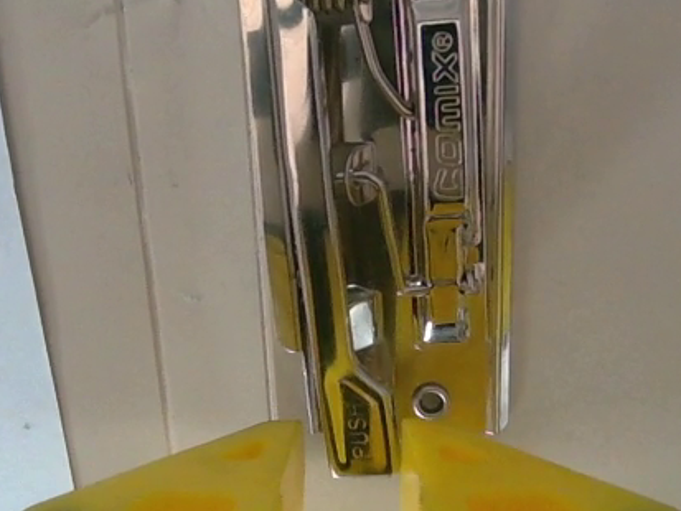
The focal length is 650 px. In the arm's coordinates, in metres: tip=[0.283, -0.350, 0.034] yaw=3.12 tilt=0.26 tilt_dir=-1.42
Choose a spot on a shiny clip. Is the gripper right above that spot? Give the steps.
Shiny clip: pixel (441, 129)
Going straight down, the gripper lands at: (351, 440)
Offset right in the picture ≈ 0.012 m
Offset up in the picture ≈ 0.046 m
Picture right, in the arm's axes = (cos(yaw), sin(yaw)) = (cos(3.12), sin(3.12)) = (-1.000, 0.022)
Picture up, in the arm's axes = (-sin(yaw), cos(yaw)) = (-0.022, -1.000)
Move = offset right · picture right + offset up · picture up = 0.012 · (-1.000, 0.022) + 0.046 · (-0.022, -1.000) = (-0.013, -0.046) m
New position = tip + move = (0.283, -0.350) + (-0.013, -0.046) = (0.270, -0.396) m
Distance to move = √((-0.013)² + (-0.046)²) = 0.048 m
Lined up (within 0.02 m)? 0.048 ≥ 0.02, so no
